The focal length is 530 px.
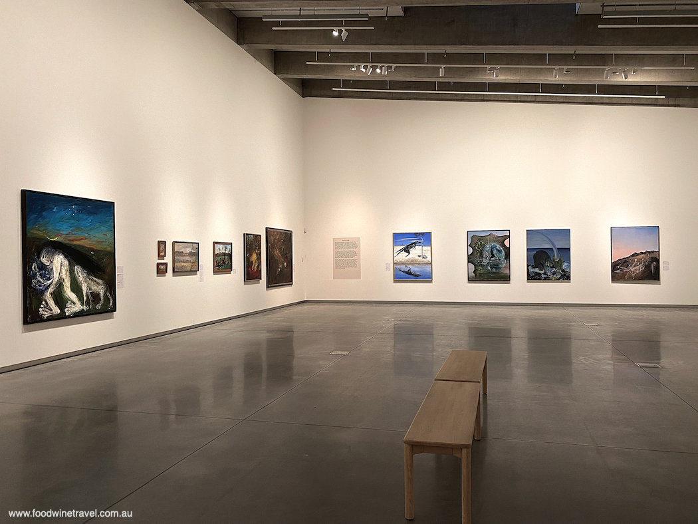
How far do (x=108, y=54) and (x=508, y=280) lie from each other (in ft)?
52.6

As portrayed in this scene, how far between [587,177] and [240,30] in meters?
14.0

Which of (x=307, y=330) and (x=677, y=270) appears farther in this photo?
(x=677, y=270)

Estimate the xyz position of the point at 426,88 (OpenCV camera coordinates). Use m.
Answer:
(3.12, -7.01, 21.56)

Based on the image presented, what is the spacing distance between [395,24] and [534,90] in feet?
23.6

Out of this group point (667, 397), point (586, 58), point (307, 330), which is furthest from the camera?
point (586, 58)

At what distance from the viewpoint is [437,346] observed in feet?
38.1

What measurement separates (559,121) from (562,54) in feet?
13.0

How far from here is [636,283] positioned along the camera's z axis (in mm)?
20422

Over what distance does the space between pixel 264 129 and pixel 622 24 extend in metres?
11.8

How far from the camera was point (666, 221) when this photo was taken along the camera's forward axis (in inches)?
800

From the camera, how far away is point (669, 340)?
1226cm

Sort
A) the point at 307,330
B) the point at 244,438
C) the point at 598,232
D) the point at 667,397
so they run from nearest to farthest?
1. the point at 244,438
2. the point at 667,397
3. the point at 307,330
4. the point at 598,232

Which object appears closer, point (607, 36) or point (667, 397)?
point (667, 397)

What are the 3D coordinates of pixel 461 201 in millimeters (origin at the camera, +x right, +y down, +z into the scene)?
(4605, -2501, 21984)

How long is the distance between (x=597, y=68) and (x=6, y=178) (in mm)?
17603

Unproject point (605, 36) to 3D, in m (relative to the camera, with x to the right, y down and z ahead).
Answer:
(7.26, -6.38, 15.11)

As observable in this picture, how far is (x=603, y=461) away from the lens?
16.5 feet

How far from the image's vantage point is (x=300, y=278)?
2322 centimetres

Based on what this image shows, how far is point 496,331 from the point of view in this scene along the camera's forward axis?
550 inches

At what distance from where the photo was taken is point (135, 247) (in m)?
12.7

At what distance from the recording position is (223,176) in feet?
55.0
